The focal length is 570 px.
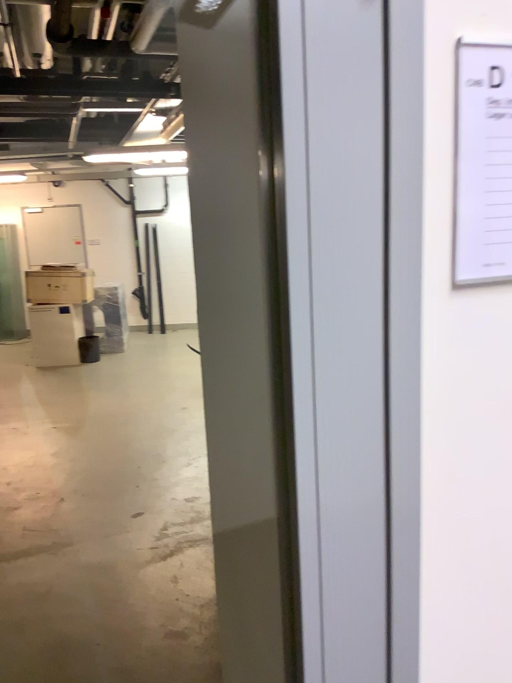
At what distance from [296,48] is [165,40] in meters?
2.41

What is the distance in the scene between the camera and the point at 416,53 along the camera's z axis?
486mm

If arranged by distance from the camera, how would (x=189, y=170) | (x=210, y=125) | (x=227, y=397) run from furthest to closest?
(x=189, y=170)
(x=227, y=397)
(x=210, y=125)

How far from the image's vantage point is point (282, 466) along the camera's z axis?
21.5 inches

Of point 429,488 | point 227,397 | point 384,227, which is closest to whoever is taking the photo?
point 384,227

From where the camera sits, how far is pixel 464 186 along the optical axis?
1.75ft

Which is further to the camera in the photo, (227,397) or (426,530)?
(227,397)

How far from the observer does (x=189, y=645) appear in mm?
2596

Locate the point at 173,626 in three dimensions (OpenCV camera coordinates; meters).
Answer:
(-0.39, 1.39, 2.70)

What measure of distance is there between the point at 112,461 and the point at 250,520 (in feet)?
5.83

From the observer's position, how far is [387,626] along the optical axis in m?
0.58

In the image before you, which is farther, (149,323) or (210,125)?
(149,323)

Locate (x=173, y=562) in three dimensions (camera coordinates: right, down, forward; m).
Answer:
(-0.45, 1.26, 3.12)

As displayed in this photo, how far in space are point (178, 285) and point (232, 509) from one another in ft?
5.34

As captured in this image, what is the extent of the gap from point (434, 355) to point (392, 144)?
0.67 ft

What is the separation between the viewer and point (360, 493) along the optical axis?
1.79ft

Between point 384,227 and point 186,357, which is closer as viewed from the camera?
point 384,227

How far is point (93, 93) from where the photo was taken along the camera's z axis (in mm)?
2408

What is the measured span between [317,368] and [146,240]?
2198mm

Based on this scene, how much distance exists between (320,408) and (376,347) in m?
0.08

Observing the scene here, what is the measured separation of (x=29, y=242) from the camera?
868 mm

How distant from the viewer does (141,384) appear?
2.68 metres

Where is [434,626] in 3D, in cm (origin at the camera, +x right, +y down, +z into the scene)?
(20, 32, 62)
